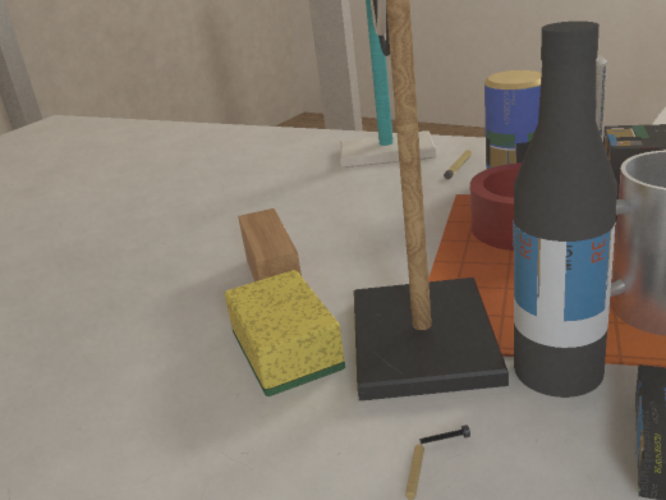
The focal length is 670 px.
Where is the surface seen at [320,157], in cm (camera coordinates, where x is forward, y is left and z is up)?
(91.1, 1.7, 12.6)

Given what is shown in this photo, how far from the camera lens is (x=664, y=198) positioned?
43.2 cm

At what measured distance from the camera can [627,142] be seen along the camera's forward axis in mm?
608

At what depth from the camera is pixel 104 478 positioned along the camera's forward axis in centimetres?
42.8

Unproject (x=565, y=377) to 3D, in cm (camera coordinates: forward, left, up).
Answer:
(42.6, -15.0, -8.2)

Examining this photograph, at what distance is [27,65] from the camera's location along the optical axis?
257.2 cm

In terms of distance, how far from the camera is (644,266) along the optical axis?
0.46m

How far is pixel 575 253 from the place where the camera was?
38.4 cm

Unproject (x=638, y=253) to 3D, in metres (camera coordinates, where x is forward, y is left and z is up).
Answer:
(0.462, -0.215, -0.003)

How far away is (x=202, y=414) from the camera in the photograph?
0.47 m

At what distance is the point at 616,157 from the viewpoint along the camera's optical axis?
60.1 centimetres

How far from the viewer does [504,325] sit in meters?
0.51
